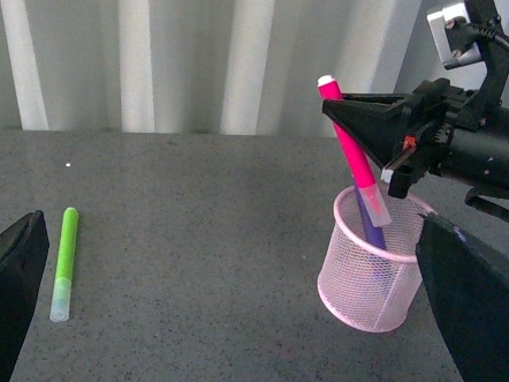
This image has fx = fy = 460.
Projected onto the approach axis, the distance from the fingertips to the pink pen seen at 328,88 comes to 22 centimetres.
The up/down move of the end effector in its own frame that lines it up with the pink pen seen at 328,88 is 6 centimetres down.
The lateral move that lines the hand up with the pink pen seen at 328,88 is 9 centimetres to the right.
